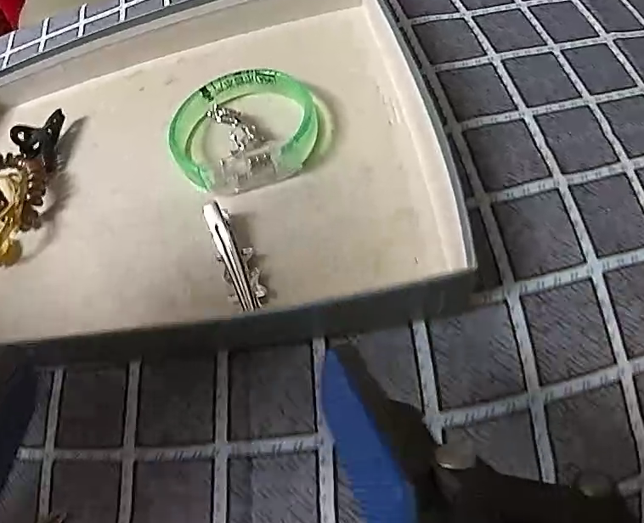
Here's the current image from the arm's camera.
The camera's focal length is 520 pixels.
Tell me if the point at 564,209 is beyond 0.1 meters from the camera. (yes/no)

Yes

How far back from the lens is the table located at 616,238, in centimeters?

19.8 centimeters

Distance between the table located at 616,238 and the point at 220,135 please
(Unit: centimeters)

19.4 centimeters

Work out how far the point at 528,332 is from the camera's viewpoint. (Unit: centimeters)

18.7 centimeters

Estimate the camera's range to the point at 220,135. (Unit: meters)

0.253 meters

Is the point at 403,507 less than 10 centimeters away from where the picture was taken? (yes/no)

Yes

